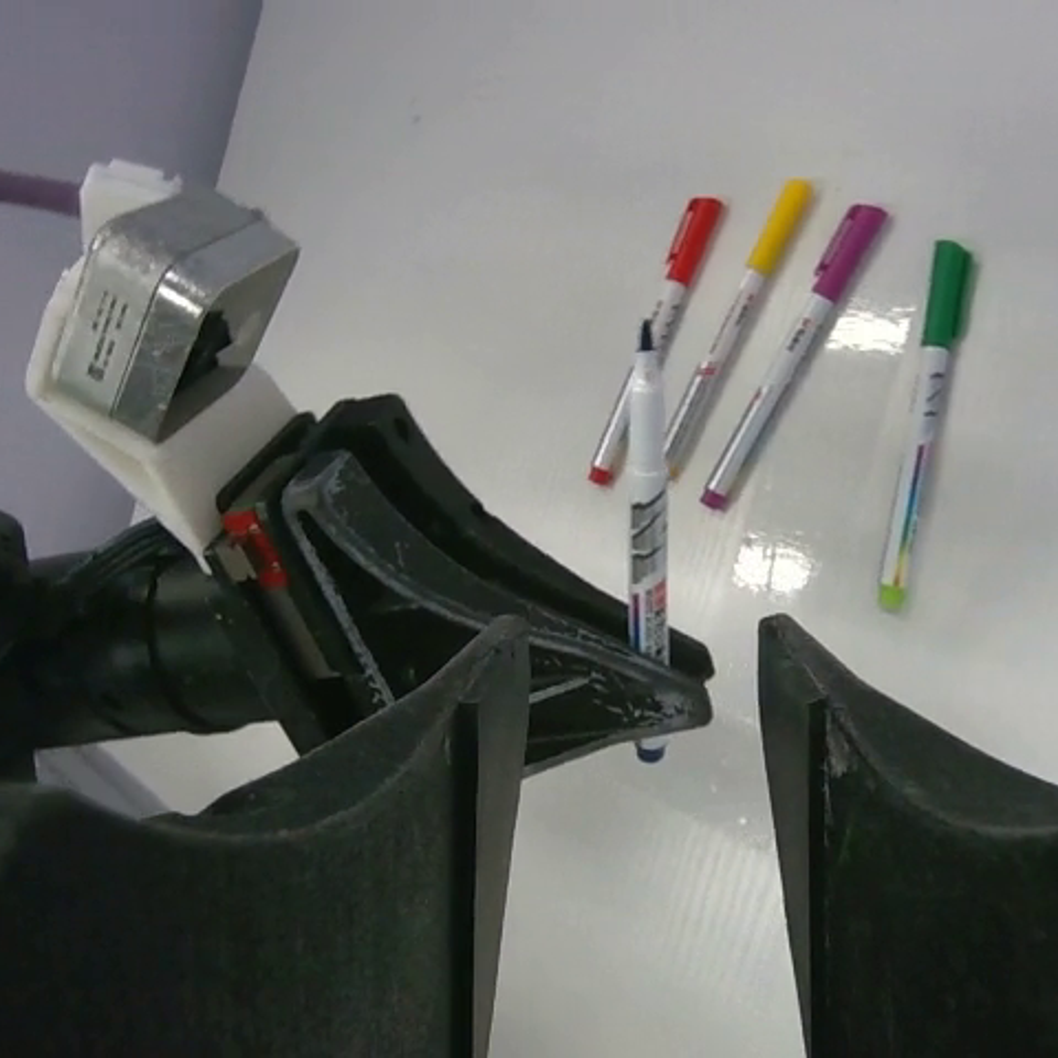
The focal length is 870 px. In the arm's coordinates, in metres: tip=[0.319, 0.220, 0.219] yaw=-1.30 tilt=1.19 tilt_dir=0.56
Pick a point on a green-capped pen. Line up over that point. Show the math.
Green-capped pen: at (951, 274)
Spot straight below the gripper: (969, 678)
Gap right in the picture ≈ 0.008 m, ignoring height (the point only appears left of the landing spot because of the viewpoint)
Gap up in the picture ≈ 0.150 m
Picture right, in the arm's axes = (cos(yaw), sin(yaw)) = (cos(-1.30), sin(-1.30)) = (0.267, -0.964)
Picture up, in the arm's axes = (-sin(yaw), cos(yaw)) = (0.964, 0.267)
Move = gap right · picture right + gap up · picture up = 0.008 · (0.267, -0.964) + 0.150 · (0.964, 0.267) = (0.147, 0.032) m
Target = tip + move = (0.319, 0.220) + (0.147, 0.032) = (0.466, 0.252) m
Distance to move = √(0.147² + 0.032²) = 0.150 m
Lined up before moving (within 0.02 m)? 0.150 ≥ 0.02, so no
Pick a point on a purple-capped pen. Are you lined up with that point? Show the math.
Purple-capped pen: at (862, 221)
Spot straight below the gripper: (969, 678)
Gap right in the picture ≈ -0.023 m
Gap up in the picture ≈ 0.183 m
Picture right, in the arm's axes = (cos(yaw), sin(yaw)) = (cos(-1.30), sin(-1.30)) = (0.267, -0.964)
Picture up, in the arm's axes = (-sin(yaw), cos(yaw)) = (0.964, 0.267)
Move = gap right · picture right + gap up · picture up = -0.023 · (0.267, -0.964) + 0.183 · (0.964, 0.267) = (0.170, 0.071) m
Target = tip + move = (0.319, 0.220) + (0.170, 0.071) = (0.489, 0.291) m
Distance to move = √(0.170² + 0.071²) = 0.184 m
Lined up (within 0.02 m)? 0.184 ≥ 0.02, so no
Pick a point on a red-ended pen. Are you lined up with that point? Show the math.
Red-ended pen: at (702, 214)
Spot straight below the gripper: (969, 678)
Gap right in the picture ≈ -0.098 m
Gap up in the picture ≈ 0.212 m
Picture right, in the arm's axes = (cos(yaw), sin(yaw)) = (cos(-1.30), sin(-1.30)) = (0.267, -0.964)
Picture up, in the arm's axes = (-sin(yaw), cos(yaw)) = (0.964, 0.267)
Move = gap right · picture right + gap up · picture up = -0.098 · (0.267, -0.964) + 0.212 · (0.964, 0.267) = (0.178, 0.151) m
Target = tip + move = (0.319, 0.220) + (0.178, 0.151) = (0.497, 0.371) m
Distance to move = √(0.178² + 0.151²) = 0.233 m
Lined up (within 0.02 m)? 0.233 ≥ 0.02, so no
